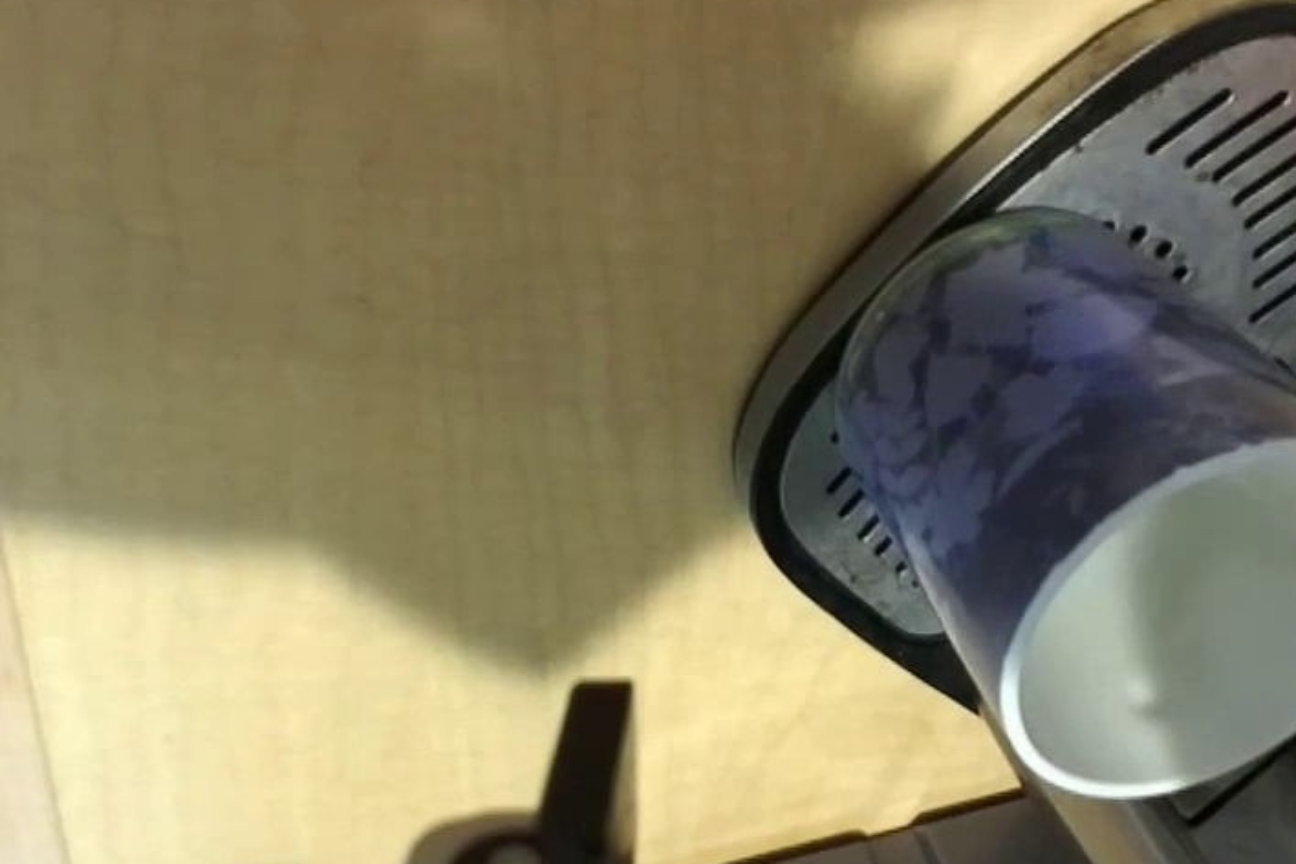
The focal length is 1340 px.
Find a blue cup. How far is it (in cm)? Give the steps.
Location: (1192, 584)
Endpoints: (969, 670), (1241, 337)
Size in the image = √((1241 - 969)² + (670 - 337)²) = 430 px
Physical size ≈ 8.1 cm
Depth = focal length · physical size / size in the image = 1340 · 8.1 / 430 = 25.2 cm
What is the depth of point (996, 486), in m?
0.24
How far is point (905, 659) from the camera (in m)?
0.35
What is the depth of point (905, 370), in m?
0.27
